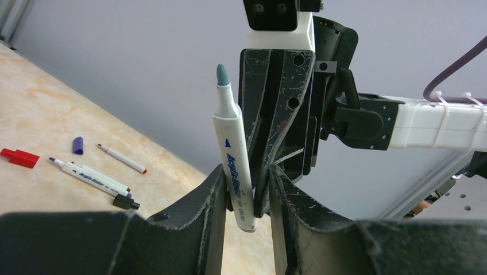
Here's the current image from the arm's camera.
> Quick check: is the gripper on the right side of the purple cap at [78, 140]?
Yes
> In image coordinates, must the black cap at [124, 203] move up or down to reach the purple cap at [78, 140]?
Up
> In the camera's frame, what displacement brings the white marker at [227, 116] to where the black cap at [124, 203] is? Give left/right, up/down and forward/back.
0.160 m to the left; 0.099 m down; 0.235 m forward
